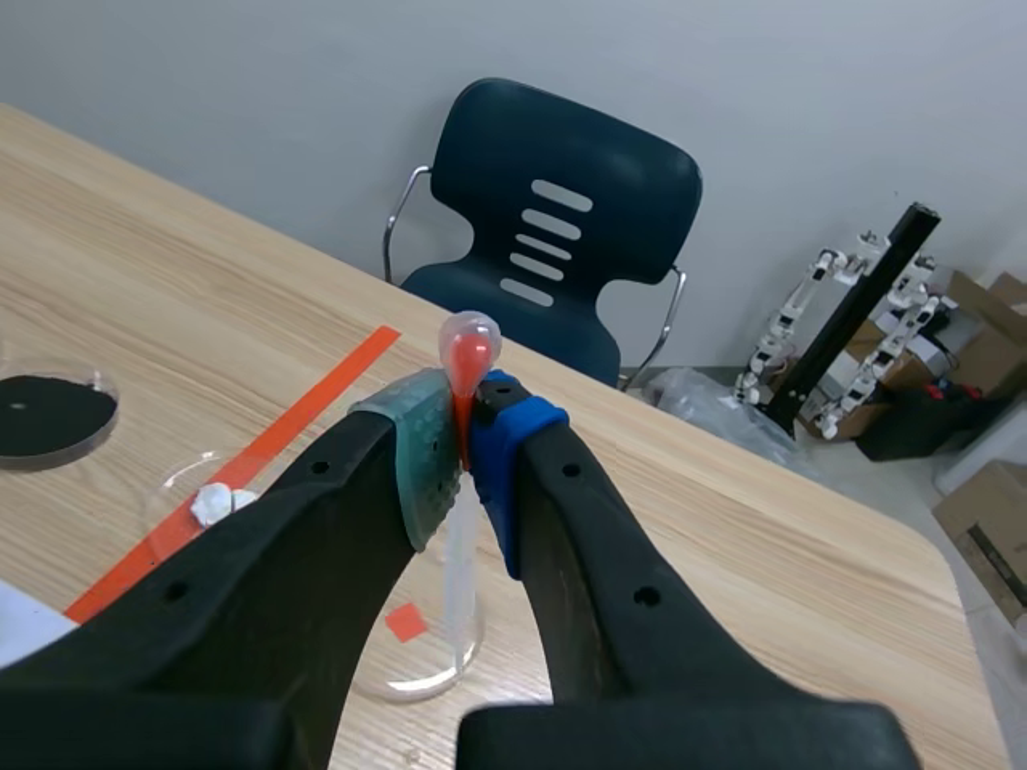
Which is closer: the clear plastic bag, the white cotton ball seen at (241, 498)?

the white cotton ball

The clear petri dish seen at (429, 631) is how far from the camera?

36.1 centimeters

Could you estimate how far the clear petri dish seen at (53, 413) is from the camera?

39.1 centimeters

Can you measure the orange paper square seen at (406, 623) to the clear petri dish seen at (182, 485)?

16.3 centimeters

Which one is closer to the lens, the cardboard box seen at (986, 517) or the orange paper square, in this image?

the orange paper square

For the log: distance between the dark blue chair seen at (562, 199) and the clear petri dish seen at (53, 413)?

85.9 centimeters

